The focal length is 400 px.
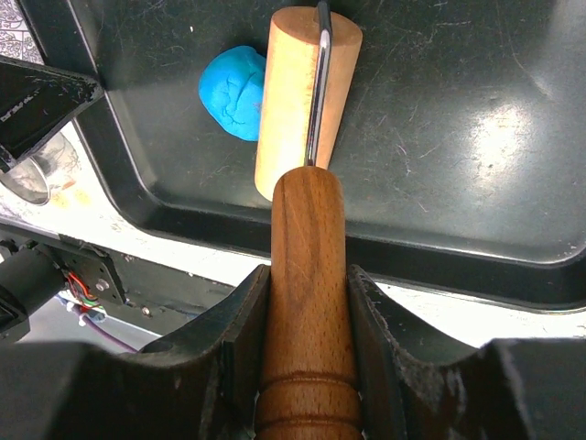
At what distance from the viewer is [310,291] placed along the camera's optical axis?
0.117m

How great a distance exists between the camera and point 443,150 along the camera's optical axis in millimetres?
206

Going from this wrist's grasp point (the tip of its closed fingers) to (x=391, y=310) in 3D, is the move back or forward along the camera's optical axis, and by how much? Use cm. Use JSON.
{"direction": "back", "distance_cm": 5.3}

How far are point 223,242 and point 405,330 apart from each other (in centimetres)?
22.4

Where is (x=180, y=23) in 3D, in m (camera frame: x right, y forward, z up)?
(-0.064, 0.231, 0.113)

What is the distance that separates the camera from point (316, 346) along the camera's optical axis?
10.6 cm

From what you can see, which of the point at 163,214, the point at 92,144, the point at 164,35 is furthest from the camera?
the point at 163,214

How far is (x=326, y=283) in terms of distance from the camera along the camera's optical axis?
0.120 meters

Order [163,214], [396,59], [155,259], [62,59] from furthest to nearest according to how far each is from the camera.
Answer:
[155,259] → [163,214] → [62,59] → [396,59]

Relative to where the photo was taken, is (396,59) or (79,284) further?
(79,284)

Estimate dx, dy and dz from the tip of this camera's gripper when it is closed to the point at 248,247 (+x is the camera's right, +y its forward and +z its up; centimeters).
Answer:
(-3.8, 13.7, 0.1)

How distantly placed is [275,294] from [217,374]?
0.053 m

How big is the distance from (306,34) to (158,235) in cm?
21.7

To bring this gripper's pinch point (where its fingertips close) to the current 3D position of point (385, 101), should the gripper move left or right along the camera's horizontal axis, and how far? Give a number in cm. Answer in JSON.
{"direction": "right", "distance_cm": 4.2}

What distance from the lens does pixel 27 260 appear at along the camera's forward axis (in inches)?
17.20

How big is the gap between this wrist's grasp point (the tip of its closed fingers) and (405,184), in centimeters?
10.6

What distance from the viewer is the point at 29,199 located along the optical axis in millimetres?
354

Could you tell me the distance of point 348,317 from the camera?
0.388 feet

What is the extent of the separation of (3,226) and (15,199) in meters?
0.066

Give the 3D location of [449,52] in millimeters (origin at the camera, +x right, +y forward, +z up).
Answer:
(72, 179, 77)

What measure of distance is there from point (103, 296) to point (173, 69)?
319 millimetres

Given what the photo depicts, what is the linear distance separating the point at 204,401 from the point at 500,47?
0.183 meters

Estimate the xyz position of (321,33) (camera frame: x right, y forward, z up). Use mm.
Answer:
(11, 152, 72)

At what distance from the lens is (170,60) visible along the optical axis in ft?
0.815

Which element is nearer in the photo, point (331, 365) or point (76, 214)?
point (331, 365)

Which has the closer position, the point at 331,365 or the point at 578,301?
the point at 331,365

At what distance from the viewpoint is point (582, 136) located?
17.4cm
